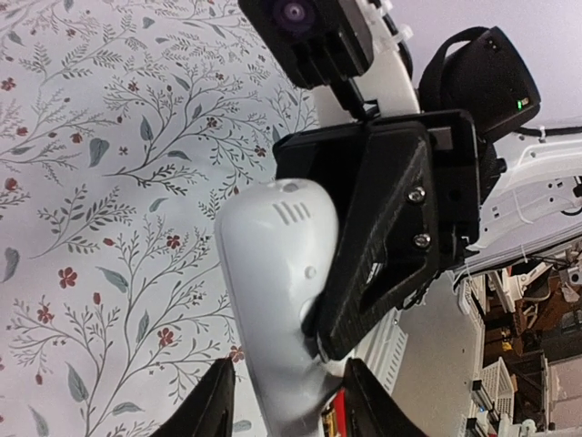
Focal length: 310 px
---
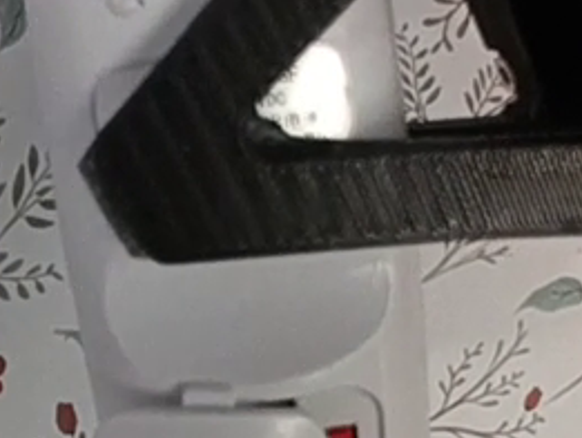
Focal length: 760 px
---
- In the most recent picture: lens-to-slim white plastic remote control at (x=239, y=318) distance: 8 cm
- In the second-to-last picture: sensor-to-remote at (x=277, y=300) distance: 7 cm
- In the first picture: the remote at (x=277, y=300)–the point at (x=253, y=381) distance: 3 cm
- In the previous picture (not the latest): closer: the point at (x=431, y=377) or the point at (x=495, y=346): The point at (x=431, y=377)
